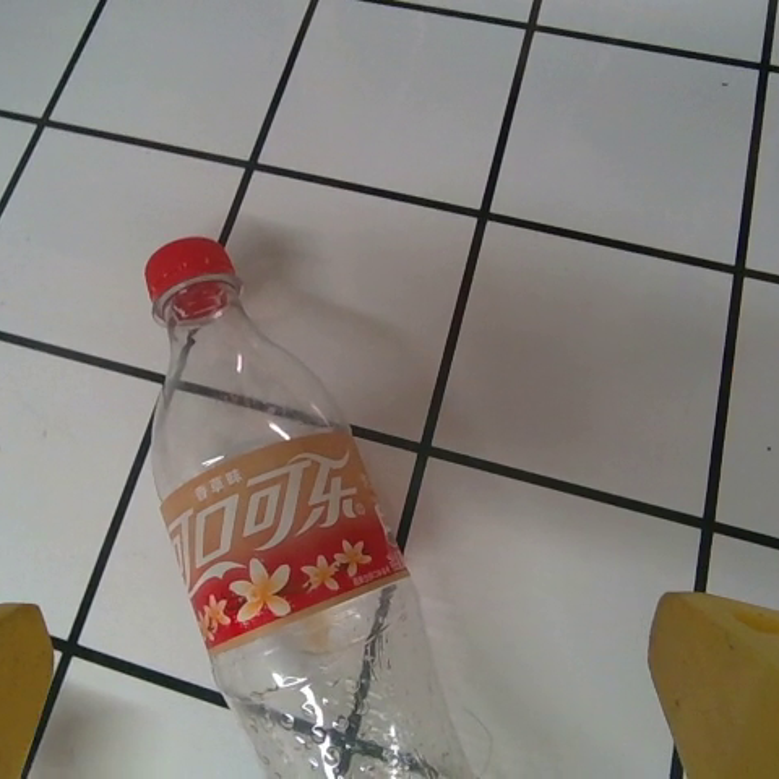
Judging by the image, which way, down or up, should the red-capped bottle go to reach the red cap at column 182, row 260? Answer in JSON.

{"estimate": "up"}

How should the gripper move sideways to get away from the red cap at column 182, row 260: to the left or to the right? Answer in JSON.

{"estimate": "right"}

Would moving the gripper ahead by 8.9 cm carry its fingertips past the red-capped bottle? Answer in JSON.

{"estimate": true}

